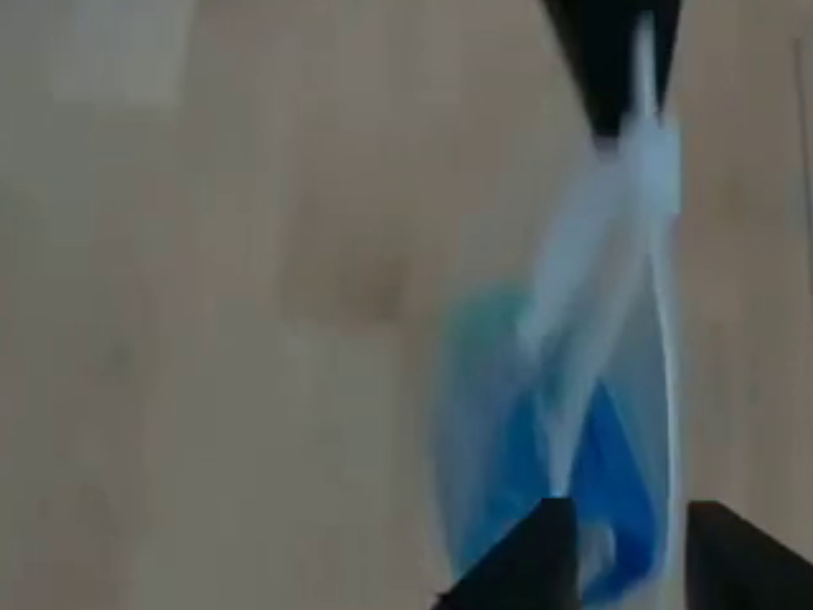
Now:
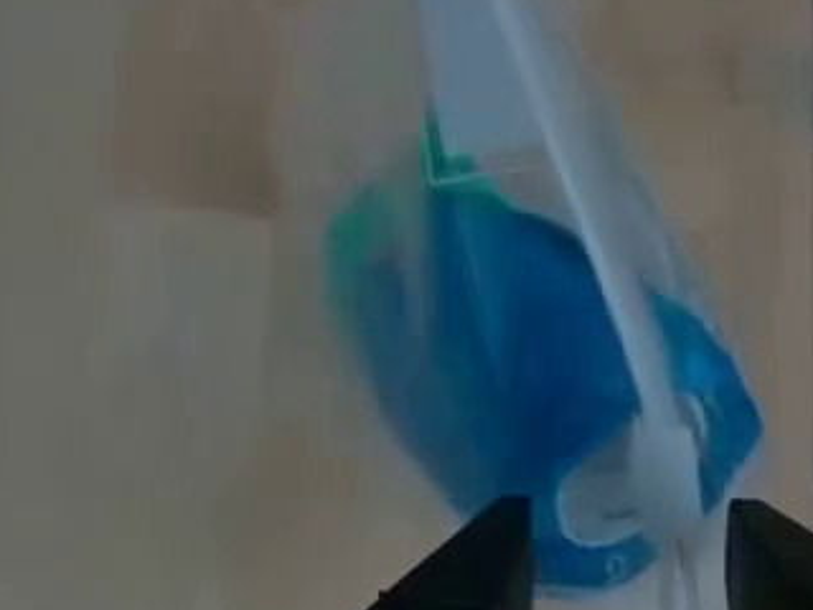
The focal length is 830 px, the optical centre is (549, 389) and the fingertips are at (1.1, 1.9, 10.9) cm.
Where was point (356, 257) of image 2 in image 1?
[461, 352]
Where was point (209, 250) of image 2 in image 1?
[354, 351]
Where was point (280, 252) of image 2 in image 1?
[406, 351]
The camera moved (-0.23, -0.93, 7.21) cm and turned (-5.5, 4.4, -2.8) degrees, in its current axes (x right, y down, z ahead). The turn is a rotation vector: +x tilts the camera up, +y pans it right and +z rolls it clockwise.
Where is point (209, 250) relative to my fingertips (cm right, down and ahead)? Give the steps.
Same point in image 1: (354, 351)
Lens distortion: small
Corrected for the turn = (354, 351) rotated by (5.5, -4.4, 2.8) degrees = (287, 257)
Shift in x = 287 − 209 = 78 px
Pixels from centre = 287 − 549 = -262 px
Depth = (focal length × move right − pixels from centre × move ahead) ÷ shift = (830 × (-0.23) − (-262) × 7.21) ÷ 78 = (-190.9 − (-1889.02)) ÷ 78 = 1698.12 ÷ 78 = 21.8 cm
Right of the camera = (x − centre x) × depth ÷ focal length = (209 − 549) × 21.8 ÷ 830 = -8.9 cm
Down from the camera = (y − centre y) × depth ÷ focal length = (250 − 389) × 21.8 ÷ 830 = -3.7 cm
From the fingertips = (right, down, depth) − fingertips = (-8.9, -3.7, 21.8) − (1.1, 1.9, 10.9) = (-10.0, -5.6, 10.9) cm
Between the fingers? no
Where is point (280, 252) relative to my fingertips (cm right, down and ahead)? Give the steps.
Same point in image 1: (406, 351)
Lens distortion: small
Corrected for the turn = (406, 351) rotated by (5.5, -4.4, 2.8) degrees = (342, 261)
Shift in x = 342 − 280 = 62 px
Pixels from centre = 342 − 549 = -207 px
Depth = (focal length × move right − pixels from centre × move ahead) ÷ shift = (830 × (-0.23) − (-207) × 7.21) ÷ 62 = (-190.9 − (-1492.47)) ÷ 62 = 1301.57 ÷ 62 = 21.0 cm
Right of the camera = (x − centre x) × depth ÷ focal length = (280 − 549) × 21.0 ÷ 830 = -6.8 cm
Down from the camera = (y − centre y) × depth ÷ focal length = (252 − 389) × 21.0 ÷ 830 = -3.5 cm
From the fingertips = (right, down, depth) − fingertips = (-6.8, -3.5, 21.0) − (1.1, 1.9, 10.9) = (-7.9, -5.4, 10.1) cm
Between the fingers? no
